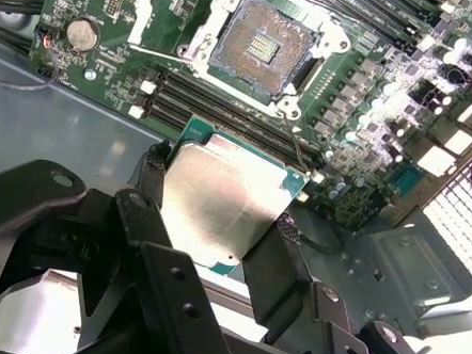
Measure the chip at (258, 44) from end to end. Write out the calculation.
Actual size ≈ 5.8 cm
Edge pixels: (228, 27), (300, 67)
Size in pixels = √((300 - 228)² + (67 - 27)²) = 82 px
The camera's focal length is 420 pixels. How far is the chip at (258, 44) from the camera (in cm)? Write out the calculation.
Depth = focal length × actual size / size in pixels = 420 × 5.8 / 82 = 29.7 cm
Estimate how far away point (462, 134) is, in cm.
29.3
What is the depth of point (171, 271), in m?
0.09
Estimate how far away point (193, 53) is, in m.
0.29
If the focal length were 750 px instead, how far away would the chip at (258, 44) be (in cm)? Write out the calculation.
Depth = focal length × actual size / size in pixels = 750 × 5.8 / 82 = 53.0 cm
